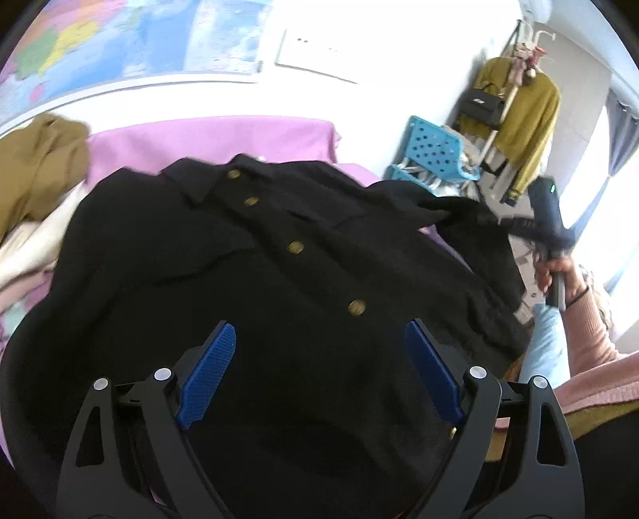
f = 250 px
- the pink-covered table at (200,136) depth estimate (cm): 34.5
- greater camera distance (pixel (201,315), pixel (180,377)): pixel (201,315)
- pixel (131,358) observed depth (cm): 13.3
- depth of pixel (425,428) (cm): 15.6
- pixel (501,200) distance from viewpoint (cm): 85.5
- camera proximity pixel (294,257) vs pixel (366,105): pixel (294,257)
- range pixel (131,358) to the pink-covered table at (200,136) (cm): 35.8
